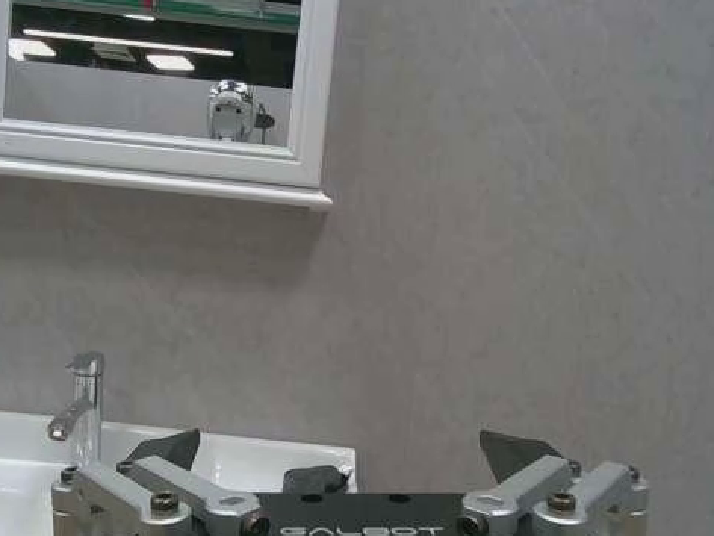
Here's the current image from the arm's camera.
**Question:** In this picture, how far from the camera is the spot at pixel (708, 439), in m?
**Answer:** Somewhere near 0.934 meters.

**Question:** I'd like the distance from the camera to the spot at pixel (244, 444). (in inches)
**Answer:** Depth: 33.7 inches.

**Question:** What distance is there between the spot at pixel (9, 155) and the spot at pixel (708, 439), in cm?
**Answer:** That's roughly 108.9 centimeters.

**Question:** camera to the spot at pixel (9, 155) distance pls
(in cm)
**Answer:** I'd say 74.7 centimeters.

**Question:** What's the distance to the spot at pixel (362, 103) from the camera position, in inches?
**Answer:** Around 33.3 inches.

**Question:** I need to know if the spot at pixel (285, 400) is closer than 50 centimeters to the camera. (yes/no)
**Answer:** No

